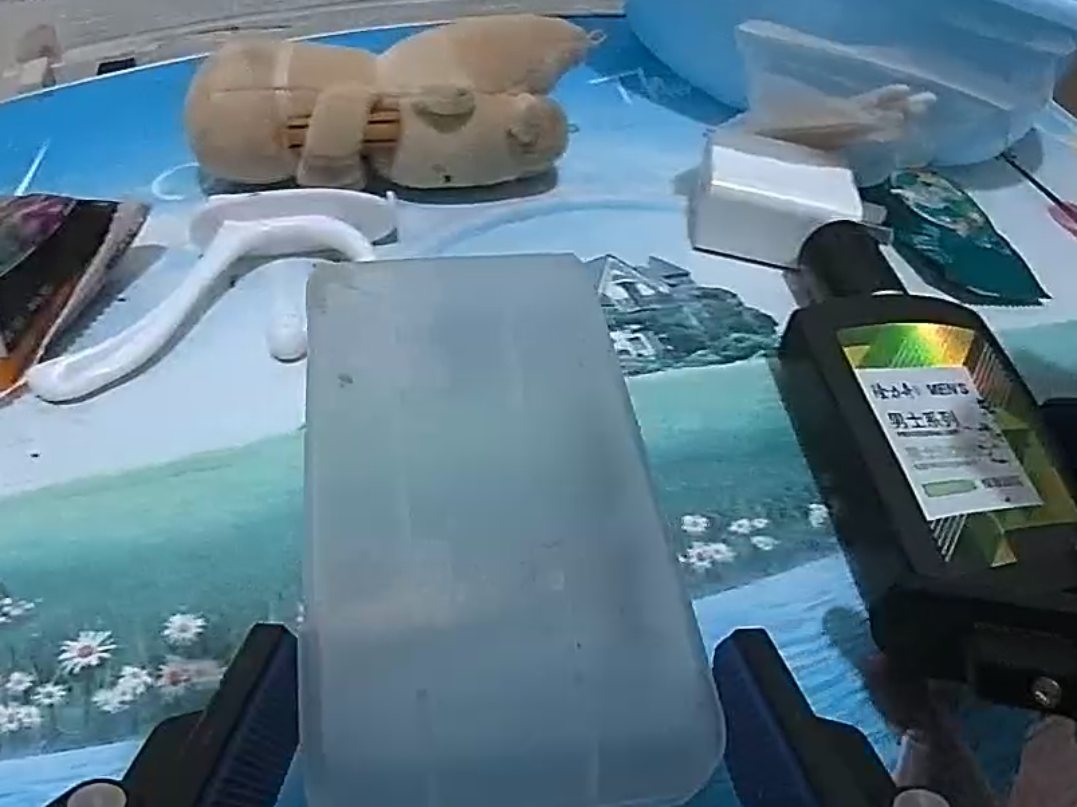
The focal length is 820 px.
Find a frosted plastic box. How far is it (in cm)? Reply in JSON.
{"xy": [502, 658], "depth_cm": 10.9}
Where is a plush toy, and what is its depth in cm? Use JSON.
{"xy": [449, 109], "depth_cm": 20.5}
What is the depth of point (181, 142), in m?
0.256
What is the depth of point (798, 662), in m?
0.147
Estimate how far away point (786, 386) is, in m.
0.195
